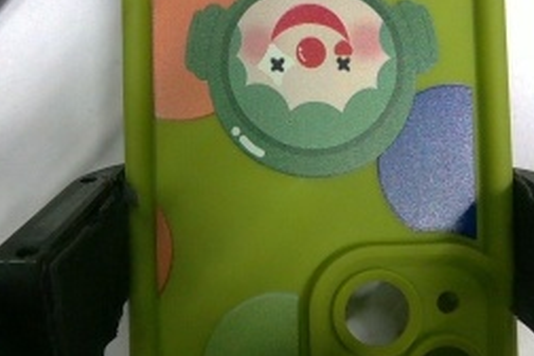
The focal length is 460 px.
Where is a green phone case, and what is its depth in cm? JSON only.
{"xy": [314, 60], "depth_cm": 8.3}
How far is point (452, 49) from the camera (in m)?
0.08
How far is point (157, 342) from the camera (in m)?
0.08
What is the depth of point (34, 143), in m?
0.10
